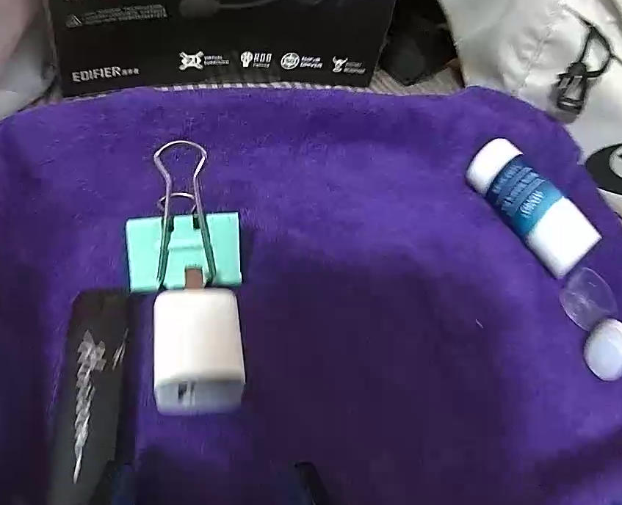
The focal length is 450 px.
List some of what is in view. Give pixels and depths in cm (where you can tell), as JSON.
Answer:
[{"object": "white square plug-in charger", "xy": [197, 354], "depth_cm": 12.0}, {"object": "clear plastic cap", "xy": [587, 298]}, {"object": "small white round plug adapter", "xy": [609, 349]}, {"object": "purple fleece towel", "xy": [365, 305], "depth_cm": 17.9}]

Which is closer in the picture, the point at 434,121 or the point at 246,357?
the point at 246,357

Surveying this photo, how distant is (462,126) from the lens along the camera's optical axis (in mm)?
248

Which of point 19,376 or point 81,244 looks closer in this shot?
point 19,376

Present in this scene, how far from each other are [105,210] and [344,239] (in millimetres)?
105

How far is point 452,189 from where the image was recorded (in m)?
0.246

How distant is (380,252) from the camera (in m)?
0.201

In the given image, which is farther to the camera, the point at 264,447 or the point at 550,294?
the point at 550,294

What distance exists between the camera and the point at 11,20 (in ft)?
0.604

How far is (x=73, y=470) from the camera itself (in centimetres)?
10.3

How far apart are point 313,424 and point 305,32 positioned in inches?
9.30

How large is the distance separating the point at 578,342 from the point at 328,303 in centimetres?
13.8

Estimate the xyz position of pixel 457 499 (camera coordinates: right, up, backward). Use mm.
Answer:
(56, -81, -136)

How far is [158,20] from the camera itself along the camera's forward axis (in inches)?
9.02

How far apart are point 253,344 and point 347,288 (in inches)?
1.89

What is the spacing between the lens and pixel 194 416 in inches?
5.22

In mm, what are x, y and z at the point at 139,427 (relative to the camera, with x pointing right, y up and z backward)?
(-53, -54, -125)

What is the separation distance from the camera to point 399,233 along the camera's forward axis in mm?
212
